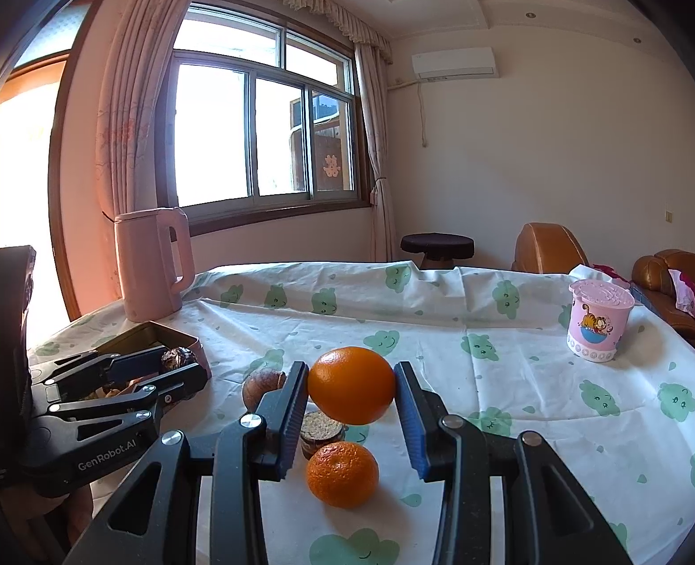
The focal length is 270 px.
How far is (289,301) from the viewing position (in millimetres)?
459

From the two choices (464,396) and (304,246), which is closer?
(464,396)

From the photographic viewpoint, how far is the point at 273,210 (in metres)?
1.580

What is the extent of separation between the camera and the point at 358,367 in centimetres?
10.6

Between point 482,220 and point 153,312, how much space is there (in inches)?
95.89

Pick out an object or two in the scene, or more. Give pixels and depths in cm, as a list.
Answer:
- pebbly mandarin [341, 474]: 13.1 cm

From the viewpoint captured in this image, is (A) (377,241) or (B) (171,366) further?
(A) (377,241)

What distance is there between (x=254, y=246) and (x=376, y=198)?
4.197 ft

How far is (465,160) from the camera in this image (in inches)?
83.30

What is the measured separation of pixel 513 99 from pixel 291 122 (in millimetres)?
1903

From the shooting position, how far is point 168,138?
956 mm

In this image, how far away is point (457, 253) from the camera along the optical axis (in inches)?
76.60

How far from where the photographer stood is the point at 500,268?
219.0 centimetres

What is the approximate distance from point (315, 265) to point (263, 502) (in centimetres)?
40.1

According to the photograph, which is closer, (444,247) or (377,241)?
(444,247)

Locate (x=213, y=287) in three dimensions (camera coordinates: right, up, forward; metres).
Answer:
(-0.272, -0.008, 0.506)

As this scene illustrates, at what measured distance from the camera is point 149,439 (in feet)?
0.276

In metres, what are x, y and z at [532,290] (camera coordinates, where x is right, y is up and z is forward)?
(0.288, -0.008, 0.354)
